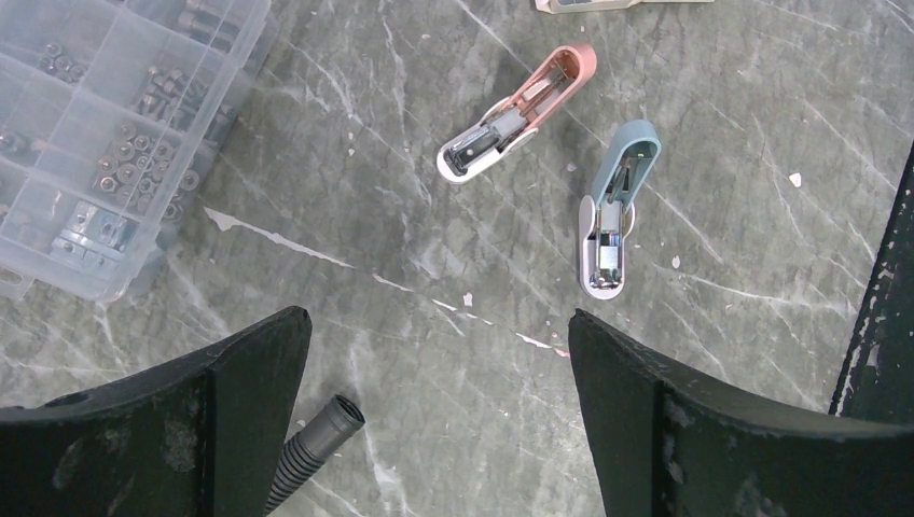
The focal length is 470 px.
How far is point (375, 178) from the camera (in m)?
0.30
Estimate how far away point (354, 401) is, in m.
0.29
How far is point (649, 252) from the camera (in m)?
0.31
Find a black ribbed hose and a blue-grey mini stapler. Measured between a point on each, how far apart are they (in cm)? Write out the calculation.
Black ribbed hose: pixel (309, 447), depth ≈ 26.4 cm
Blue-grey mini stapler: pixel (607, 205), depth ≈ 28.9 cm
Difference across the image ≈ 22.6 cm
Depth difference = 28.9 - 26.4 = 2.5 cm
Distance = √(difference across the image² + depth difference²) = √(22.6² + 2.5²) = 22.7 cm
